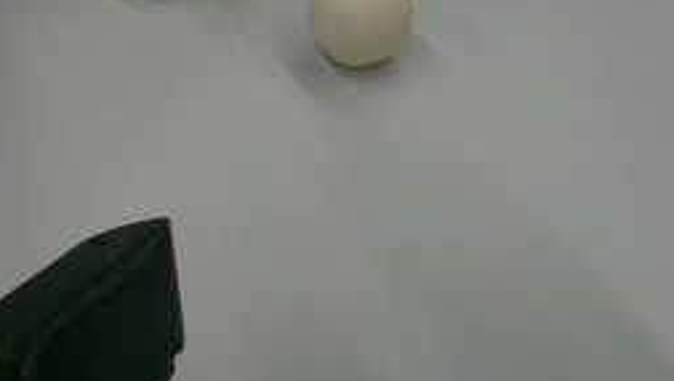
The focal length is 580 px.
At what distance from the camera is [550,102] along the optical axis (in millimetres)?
224

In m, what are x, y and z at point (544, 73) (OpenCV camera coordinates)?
(0.087, -0.049, 0.233)

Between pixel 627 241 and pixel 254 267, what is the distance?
0.124 m

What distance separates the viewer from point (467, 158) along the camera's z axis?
0.208 metres

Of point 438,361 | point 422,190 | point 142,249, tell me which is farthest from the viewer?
point 422,190

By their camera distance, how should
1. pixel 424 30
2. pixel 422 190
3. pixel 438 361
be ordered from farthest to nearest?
pixel 424 30
pixel 422 190
pixel 438 361

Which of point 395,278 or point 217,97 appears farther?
point 217,97

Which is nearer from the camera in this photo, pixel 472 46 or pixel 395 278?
pixel 395 278

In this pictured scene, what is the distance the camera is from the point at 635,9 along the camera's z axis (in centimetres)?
25.9

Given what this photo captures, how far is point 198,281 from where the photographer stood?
0.181m

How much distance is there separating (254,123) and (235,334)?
0.080 metres

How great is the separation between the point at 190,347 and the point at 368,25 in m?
0.122

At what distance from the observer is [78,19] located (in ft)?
0.809

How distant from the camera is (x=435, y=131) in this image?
215 millimetres

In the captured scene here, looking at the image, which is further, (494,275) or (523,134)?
(523,134)

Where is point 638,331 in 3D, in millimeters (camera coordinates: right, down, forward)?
(94, 44, 169)

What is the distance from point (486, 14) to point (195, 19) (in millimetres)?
124

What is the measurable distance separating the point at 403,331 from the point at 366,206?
4.5cm

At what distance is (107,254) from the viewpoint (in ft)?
0.260

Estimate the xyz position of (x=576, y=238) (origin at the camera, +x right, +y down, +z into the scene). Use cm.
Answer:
(8.2, 1.6, 18.8)

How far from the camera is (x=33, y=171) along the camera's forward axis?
0.204m

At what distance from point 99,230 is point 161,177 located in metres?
0.026

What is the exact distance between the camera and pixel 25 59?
23.3cm
